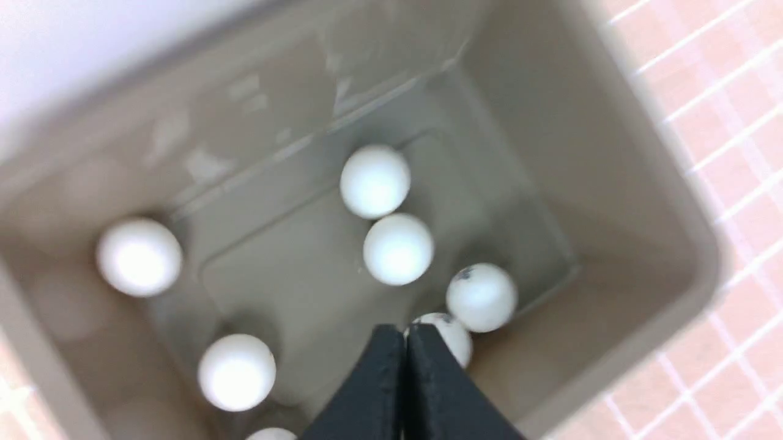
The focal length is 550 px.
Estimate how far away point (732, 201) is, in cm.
39.1
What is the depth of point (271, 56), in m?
0.244
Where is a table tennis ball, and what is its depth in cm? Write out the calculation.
Pixel: (376, 172)
Opposite edges: (375, 145), (375, 218)
Apparent size = 218 - 145 = 73 px
Real size ≈ 4.3 cm
Depth = focal length · real size / apparent size = 550 · 4.3 / 73 = 32.4 cm
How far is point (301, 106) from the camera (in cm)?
29.4
